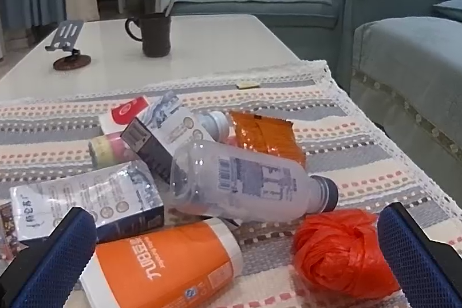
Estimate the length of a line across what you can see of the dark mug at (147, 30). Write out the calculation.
Real size ≈ 9.6 cm
Edges: (147, 14), (147, 56)
Size in the image = 56 - 14 = 42 px
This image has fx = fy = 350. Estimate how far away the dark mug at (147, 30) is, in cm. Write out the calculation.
Depth = focal length * real size / size in the image = 350 * 9.6 / 42 = 80.0 cm
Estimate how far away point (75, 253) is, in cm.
9.1
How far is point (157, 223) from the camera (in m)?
0.292
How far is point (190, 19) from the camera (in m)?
1.147
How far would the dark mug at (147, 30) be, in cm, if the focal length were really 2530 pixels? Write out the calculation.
Depth = focal length * real size / size in the image = 2530 * 9.6 / 42 = 578.3 cm
